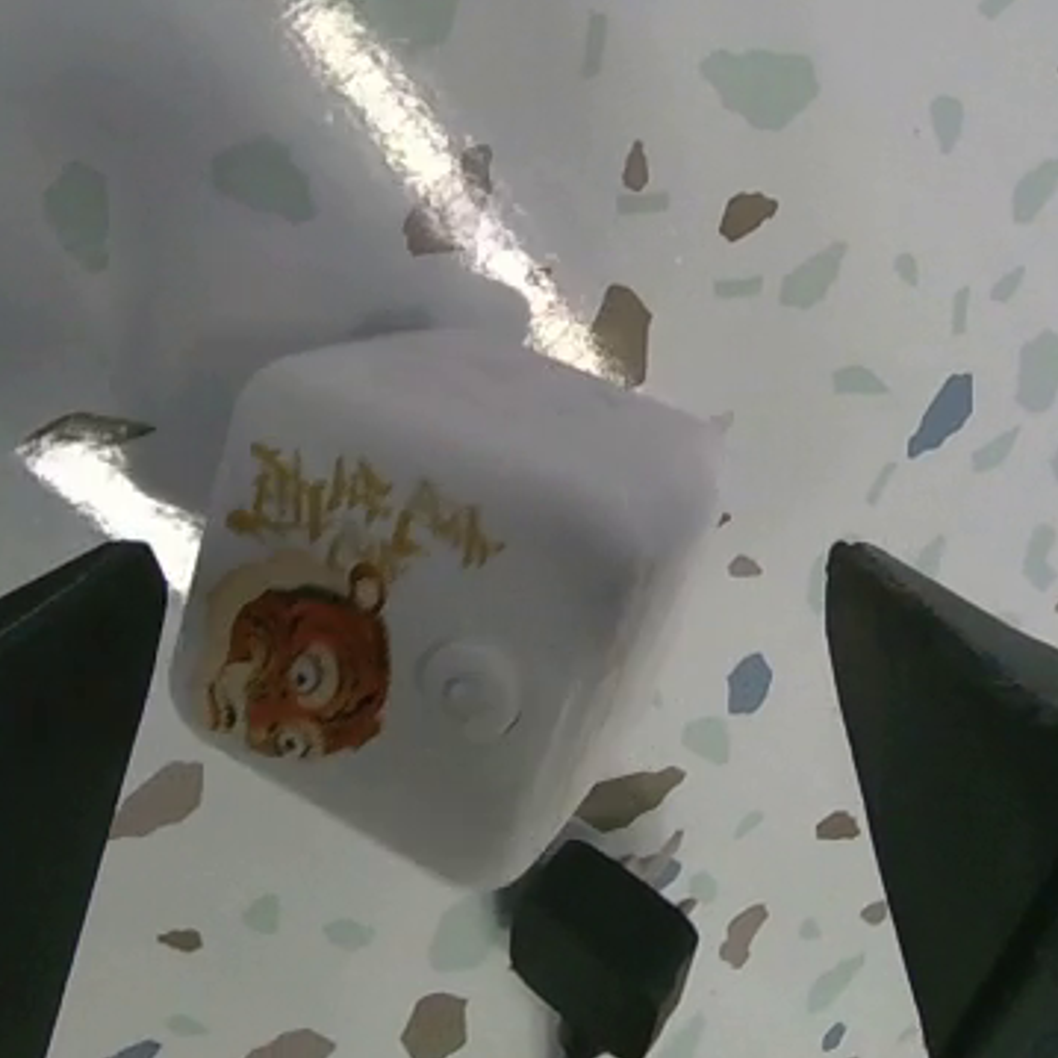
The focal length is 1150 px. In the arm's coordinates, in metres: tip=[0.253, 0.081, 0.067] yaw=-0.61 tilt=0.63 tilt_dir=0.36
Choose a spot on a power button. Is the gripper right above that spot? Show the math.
Power button: at (470, 685)
Going straight down, the gripper lands at: (489, 567)
Error right in the picture ≈ -0.008 m
Error up in the picture ≈ -0.007 m
Picture right, in the arm's axes = (cos(yaw), sin(yaw)) = (cos(-0.61), sin(-0.61)) = (0.820, -0.573)
Picture up, in the arm's axes = (-sin(yaw), cos(yaw)) = (0.573, 0.820)
Move = error right × picture right + error up × picture up = -0.008 × (0.820, -0.573) + (-0.007) × (0.573, 0.820) = (-0.011, -0.001) m
Goal = tip + move = (0.253, 0.081) + (-0.011, -0.001) = (0.242, 0.080) m
Distance to move = √((-0.011)² + (-0.001)²) = 0.011 m
Lined up (within 0.02 m)? 0.011 < 0.02, so yes
